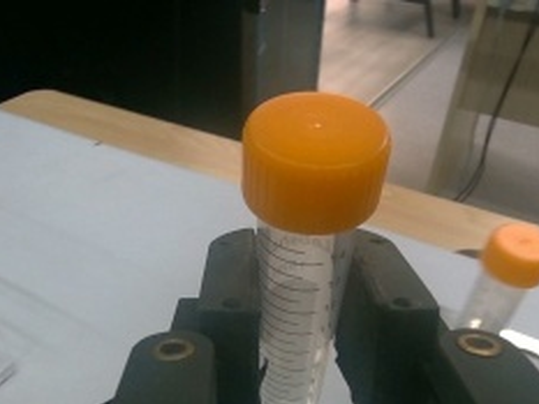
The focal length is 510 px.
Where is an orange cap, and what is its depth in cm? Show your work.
Pixel: (318, 139)
Edges: (244, 163), (387, 163)
Size in pixels = 387 − 244 = 143 px
True size ≈ 1.8 cm
Distance = focal length × true size ÷ size in pixels = 510 × 1.8 ÷ 143 = 6.4 cm
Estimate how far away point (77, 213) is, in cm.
38.6
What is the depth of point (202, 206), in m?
0.394
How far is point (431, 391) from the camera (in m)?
0.074
